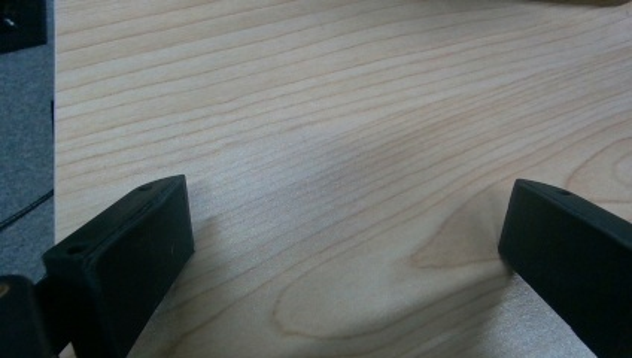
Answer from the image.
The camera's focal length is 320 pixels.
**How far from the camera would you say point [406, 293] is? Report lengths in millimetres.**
95 mm

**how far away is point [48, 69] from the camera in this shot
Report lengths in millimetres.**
973 mm

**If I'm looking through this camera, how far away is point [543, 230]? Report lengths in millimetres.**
75 mm

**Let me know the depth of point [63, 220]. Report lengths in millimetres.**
101 mm

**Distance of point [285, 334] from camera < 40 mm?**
No

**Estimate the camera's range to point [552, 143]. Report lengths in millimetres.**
117 mm

